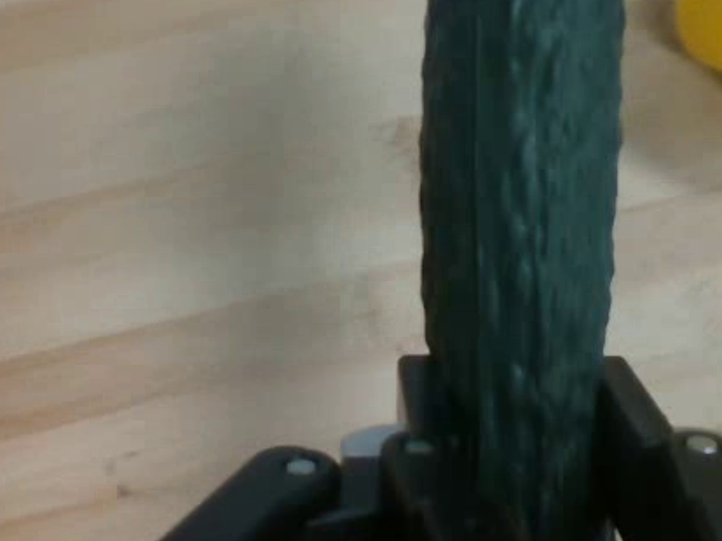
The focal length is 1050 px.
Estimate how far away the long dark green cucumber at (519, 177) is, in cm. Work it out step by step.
Actual size ≈ 2.9 cm
Opposite edges: (421, 173), (616, 181)
Size in pixels = √((616 - 421)² + (181 - 173)²) = 195 px
Distance from the camera = focal length × actual size / size in pixels = 1050 × 2.9 / 195 = 15.6 cm
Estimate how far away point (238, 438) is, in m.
0.321
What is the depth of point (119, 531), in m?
0.315
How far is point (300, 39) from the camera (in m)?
0.351
